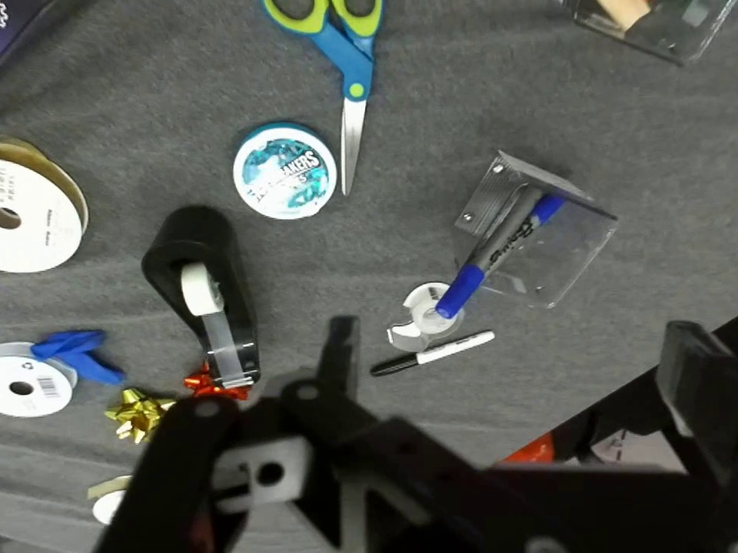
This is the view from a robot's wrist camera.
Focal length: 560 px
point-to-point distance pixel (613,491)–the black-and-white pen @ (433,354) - 518 millimeters
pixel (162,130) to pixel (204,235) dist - 82 millimeters
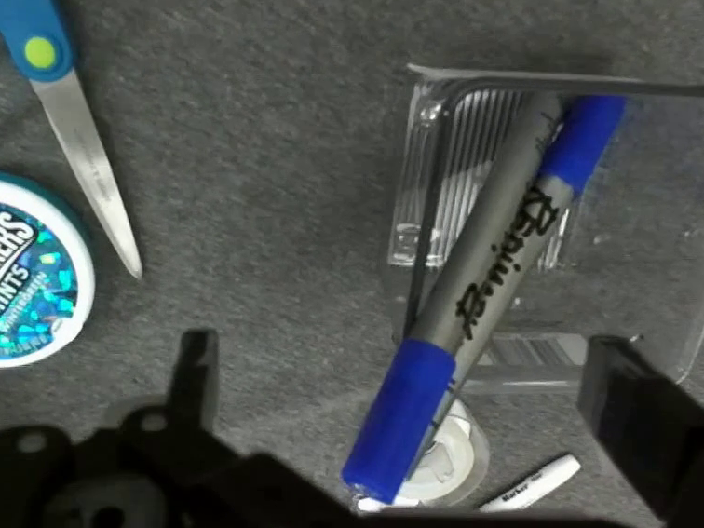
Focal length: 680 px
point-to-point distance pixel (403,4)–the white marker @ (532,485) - 241 millimeters
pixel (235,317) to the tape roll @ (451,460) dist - 120 millimeters
